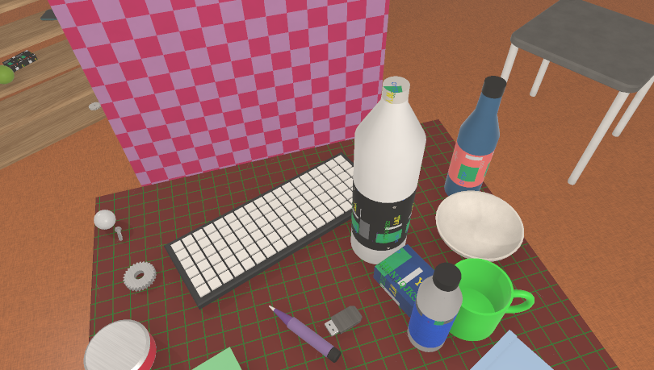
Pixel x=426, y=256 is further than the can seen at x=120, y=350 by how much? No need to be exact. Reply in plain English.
Approximately 13 cm.
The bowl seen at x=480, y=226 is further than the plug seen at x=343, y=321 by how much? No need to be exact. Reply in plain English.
Approximately 11 cm.
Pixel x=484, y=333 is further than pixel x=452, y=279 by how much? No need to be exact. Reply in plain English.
Approximately 10 cm.
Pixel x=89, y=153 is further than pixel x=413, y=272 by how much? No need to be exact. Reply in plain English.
Approximately 123 cm.
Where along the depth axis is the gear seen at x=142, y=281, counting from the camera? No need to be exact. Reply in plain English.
The gear seen at x=142, y=281 sits about 68 cm away.
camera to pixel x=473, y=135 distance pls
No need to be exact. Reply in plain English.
Maybe 68 cm.
